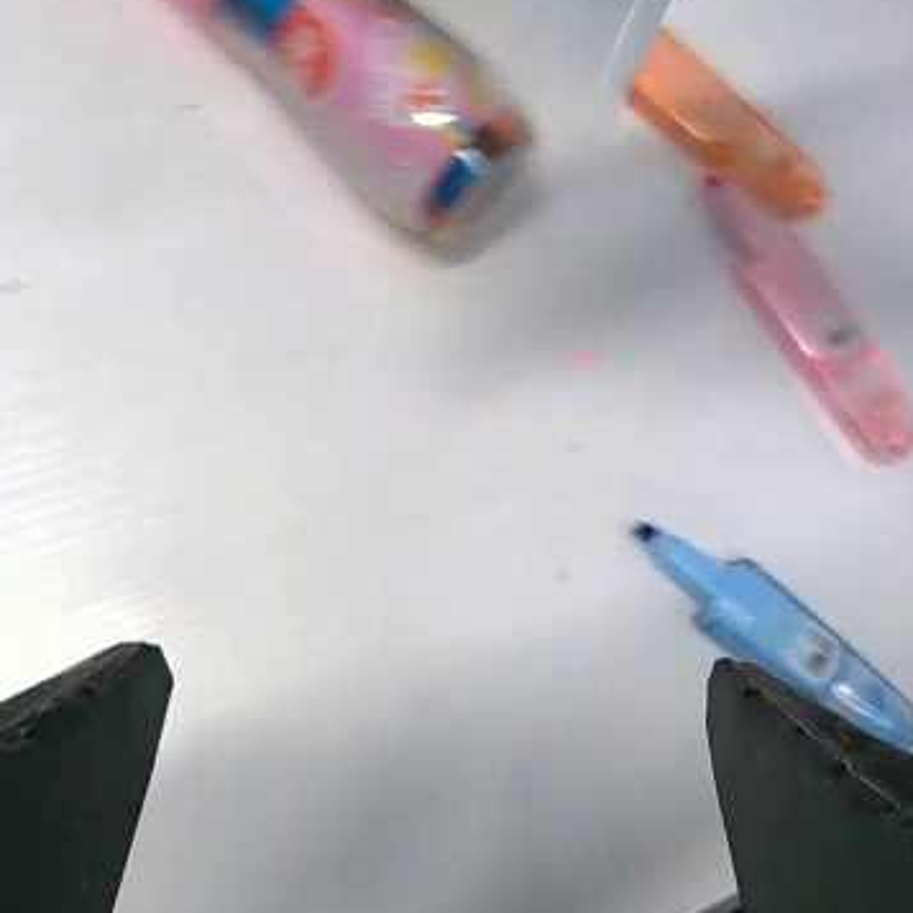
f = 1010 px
In the photo, the pink highlighter at 781,274 is found to the right of the gripper.
Compared with the jaws, the blue highlighter at 753,617 is off to the right.
Compared with the jaws, the orange highlighter at 678,93 is off to the right.
